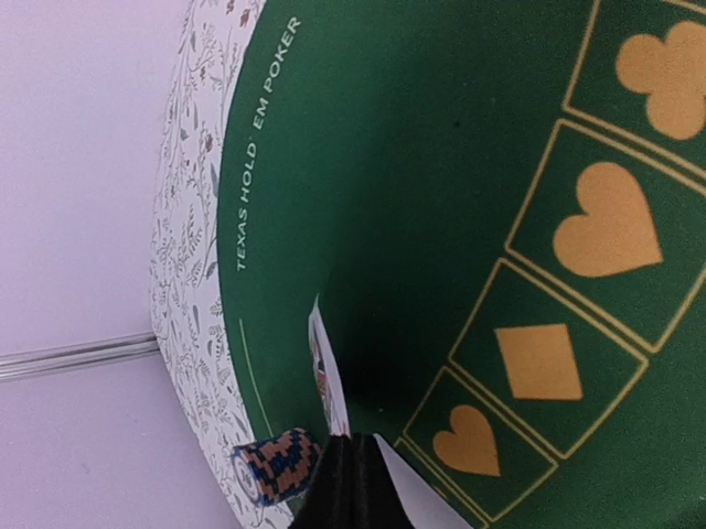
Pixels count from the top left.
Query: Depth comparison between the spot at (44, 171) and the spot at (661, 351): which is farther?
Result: spot at (44, 171)
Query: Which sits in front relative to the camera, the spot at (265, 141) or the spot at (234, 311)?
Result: spot at (265, 141)
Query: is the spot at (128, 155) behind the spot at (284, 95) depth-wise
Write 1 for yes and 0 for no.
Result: 1
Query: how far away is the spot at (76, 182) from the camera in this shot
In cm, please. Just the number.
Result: 37.4
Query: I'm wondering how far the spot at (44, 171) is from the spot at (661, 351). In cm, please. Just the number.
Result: 53.4
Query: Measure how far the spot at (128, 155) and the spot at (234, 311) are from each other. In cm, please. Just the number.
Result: 28.8
